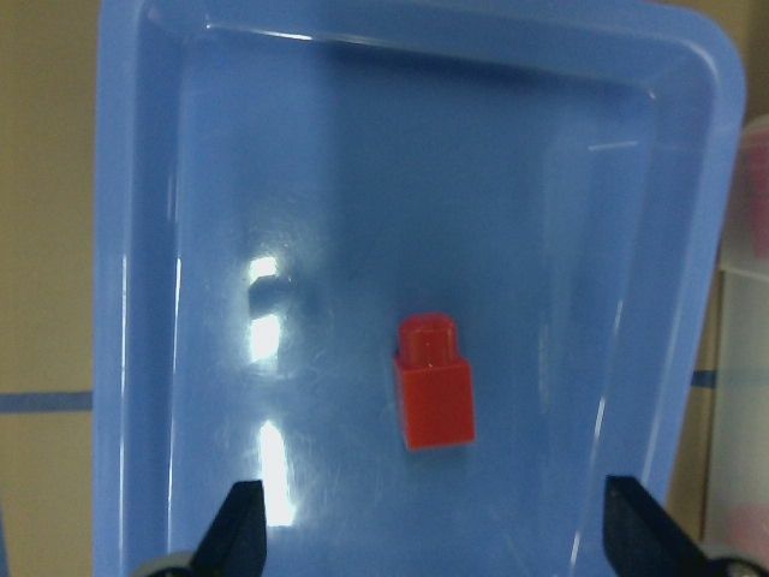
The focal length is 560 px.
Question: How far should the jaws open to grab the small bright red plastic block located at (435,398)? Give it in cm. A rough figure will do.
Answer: The small bright red plastic block located at (435,398): about 3 cm.

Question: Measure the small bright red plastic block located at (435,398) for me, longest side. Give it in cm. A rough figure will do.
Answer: It's about 6 cm long.

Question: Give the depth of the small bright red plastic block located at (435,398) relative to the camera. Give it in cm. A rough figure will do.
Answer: Around 26 cm.

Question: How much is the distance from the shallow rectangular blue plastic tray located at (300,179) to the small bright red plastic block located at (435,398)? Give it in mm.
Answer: ~122 mm

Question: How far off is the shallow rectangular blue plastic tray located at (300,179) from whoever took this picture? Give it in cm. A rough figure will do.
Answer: The shallow rectangular blue plastic tray located at (300,179) sits about 27 cm away.

